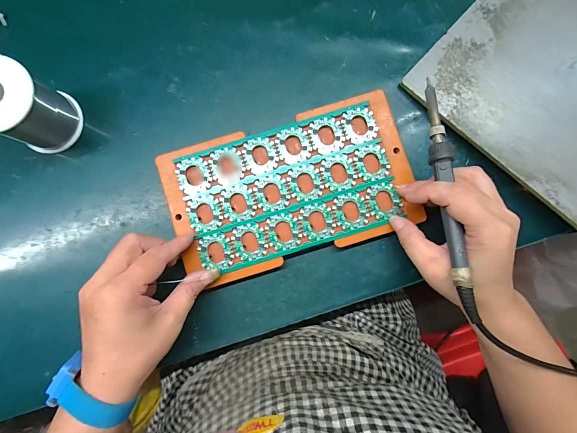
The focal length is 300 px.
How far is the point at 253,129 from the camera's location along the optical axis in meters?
0.316

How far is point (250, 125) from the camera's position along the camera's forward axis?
1.037 ft

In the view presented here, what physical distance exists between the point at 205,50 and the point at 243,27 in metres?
0.048

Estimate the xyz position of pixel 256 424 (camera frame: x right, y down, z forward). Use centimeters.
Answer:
(-2.3, 15.1, 21.7)

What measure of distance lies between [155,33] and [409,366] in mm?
478

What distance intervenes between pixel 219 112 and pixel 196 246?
0.142 metres

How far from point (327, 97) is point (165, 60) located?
179 millimetres

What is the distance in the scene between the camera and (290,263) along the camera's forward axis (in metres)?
0.303

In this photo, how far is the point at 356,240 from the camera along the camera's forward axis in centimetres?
28.9

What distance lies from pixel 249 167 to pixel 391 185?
0.454 feet

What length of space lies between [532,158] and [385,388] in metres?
0.256

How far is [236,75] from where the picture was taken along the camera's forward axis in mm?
319

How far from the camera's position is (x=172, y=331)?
24.3 centimetres

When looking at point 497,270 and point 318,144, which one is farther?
point 318,144

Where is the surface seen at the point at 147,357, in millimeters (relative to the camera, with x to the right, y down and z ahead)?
(-107, 107, 227)

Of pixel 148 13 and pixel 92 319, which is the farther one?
pixel 148 13

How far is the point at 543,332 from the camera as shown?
26.0cm

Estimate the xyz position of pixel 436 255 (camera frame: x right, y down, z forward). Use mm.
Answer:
(122, 32, 246)

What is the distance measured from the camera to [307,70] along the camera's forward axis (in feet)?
1.040

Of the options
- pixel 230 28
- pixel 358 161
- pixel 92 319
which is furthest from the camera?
pixel 230 28

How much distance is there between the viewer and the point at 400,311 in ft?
1.418

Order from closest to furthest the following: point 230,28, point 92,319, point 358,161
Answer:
point 92,319 < point 358,161 < point 230,28

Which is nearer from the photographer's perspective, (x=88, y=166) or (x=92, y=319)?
(x=92, y=319)
